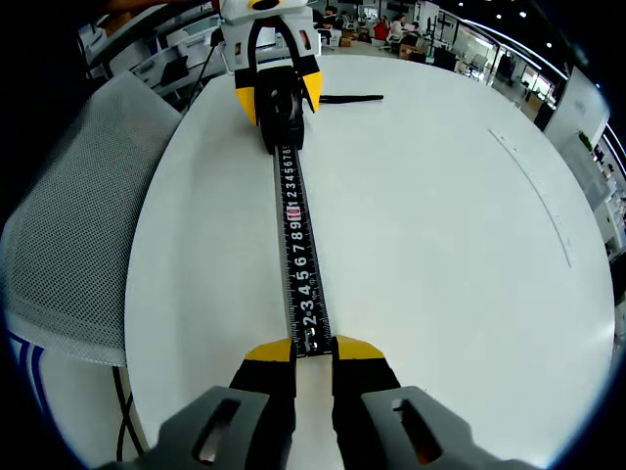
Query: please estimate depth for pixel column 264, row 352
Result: 8.4 centimeters
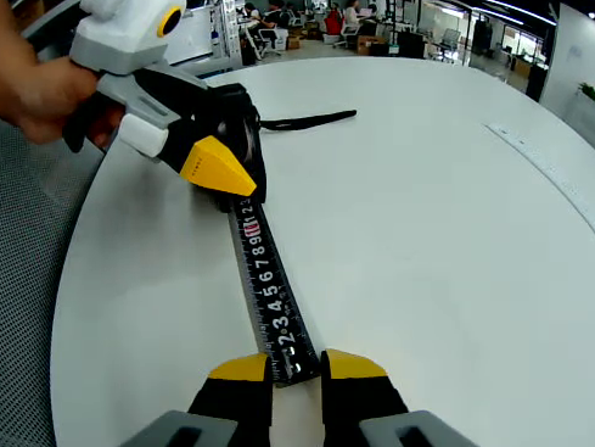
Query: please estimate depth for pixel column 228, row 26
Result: 76.1 centimeters
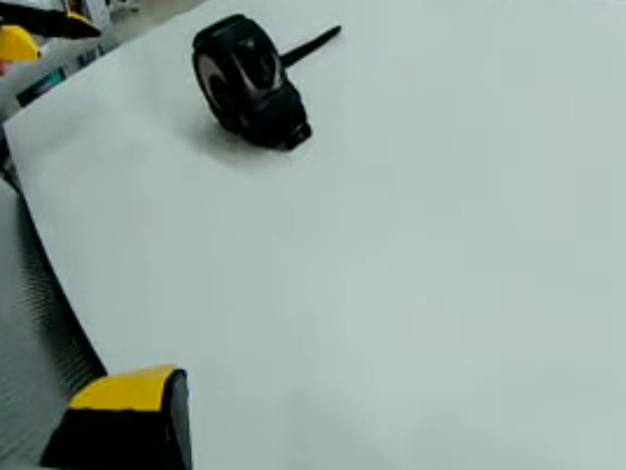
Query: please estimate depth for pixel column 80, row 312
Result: 28.5 centimeters
